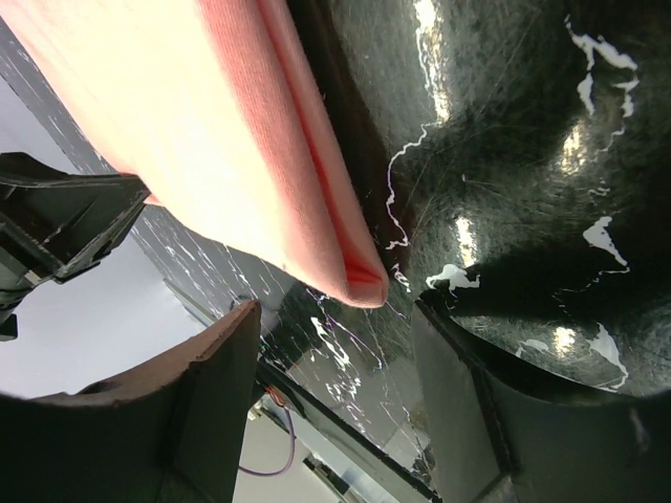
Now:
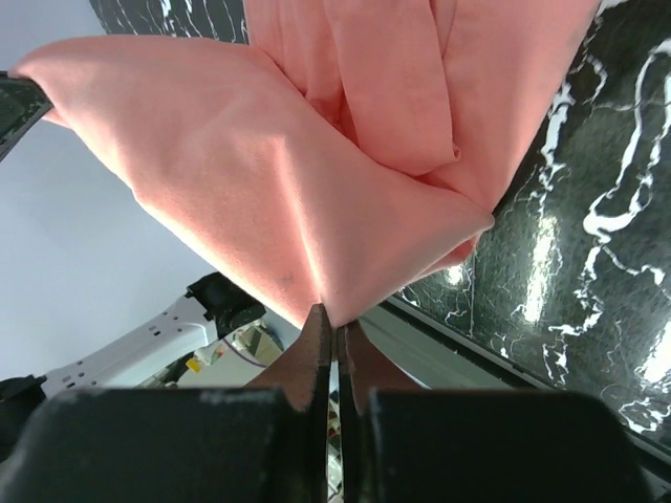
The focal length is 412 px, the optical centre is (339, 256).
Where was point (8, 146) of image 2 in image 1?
moved
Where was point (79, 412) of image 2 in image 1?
on the gripper
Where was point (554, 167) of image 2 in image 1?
hidden
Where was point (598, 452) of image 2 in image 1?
on the gripper
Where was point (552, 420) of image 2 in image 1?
on the gripper
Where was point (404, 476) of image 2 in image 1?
on the gripper
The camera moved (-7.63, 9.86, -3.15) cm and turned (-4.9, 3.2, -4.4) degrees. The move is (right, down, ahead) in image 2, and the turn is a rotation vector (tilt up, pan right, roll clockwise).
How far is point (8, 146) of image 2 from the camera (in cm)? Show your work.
In image 1: it moved, so can't triangulate
Depth by eye ≈ 21.3 cm
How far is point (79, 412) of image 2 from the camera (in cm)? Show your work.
In image 1: it moves with the camera, so can't triangulate
Depth by eye ≈ 4.0 cm
